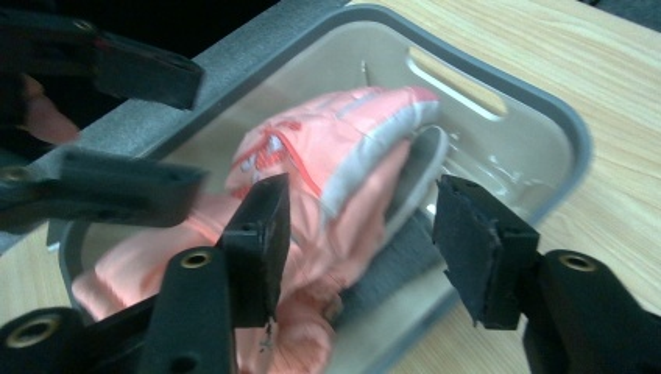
far object point 540,131 vs point 33,261	Point 33,261
viewer distance to the bin @ 562,131	6.9 inches
distance from the bin @ 562,131 to point 33,261	17.3 inches
farther of point 641,293 and the grey-palmed glove @ 343,156	Point 641,293
